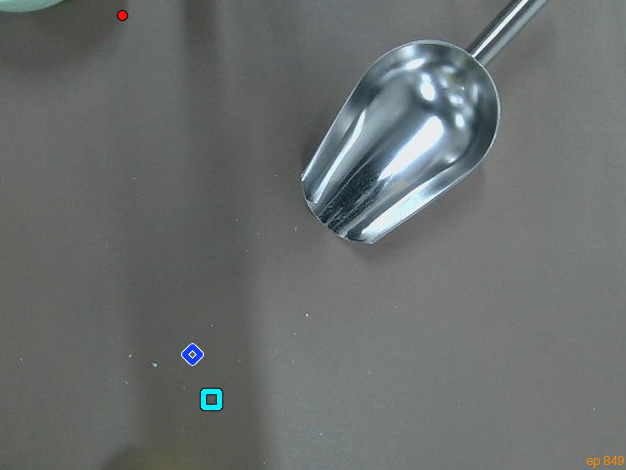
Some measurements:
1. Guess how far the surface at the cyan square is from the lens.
Approximately 37.0 centimeters.
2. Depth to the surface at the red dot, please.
Depth: 37.5 centimeters.
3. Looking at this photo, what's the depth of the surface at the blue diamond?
I'd say 37.1 centimeters.
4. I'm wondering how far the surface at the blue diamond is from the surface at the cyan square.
About 3.5 centimeters apart.
